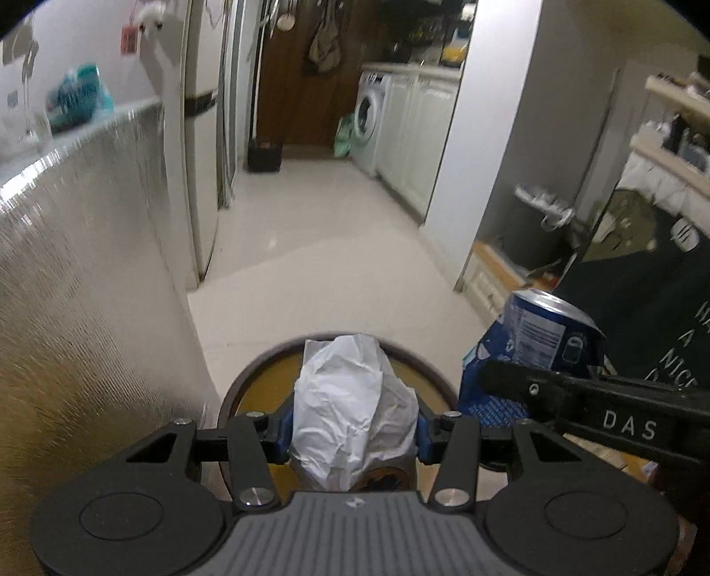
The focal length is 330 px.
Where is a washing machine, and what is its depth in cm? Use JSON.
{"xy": [370, 122], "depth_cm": 215.3}
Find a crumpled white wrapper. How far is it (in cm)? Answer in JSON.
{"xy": [350, 407], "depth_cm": 11.0}
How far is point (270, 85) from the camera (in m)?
2.271
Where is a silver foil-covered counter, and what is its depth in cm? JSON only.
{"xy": [76, 275], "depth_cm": 16.2}
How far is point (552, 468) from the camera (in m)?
0.063
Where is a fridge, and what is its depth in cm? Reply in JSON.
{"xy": [199, 146], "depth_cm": 94.7}
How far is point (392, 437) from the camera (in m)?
0.109
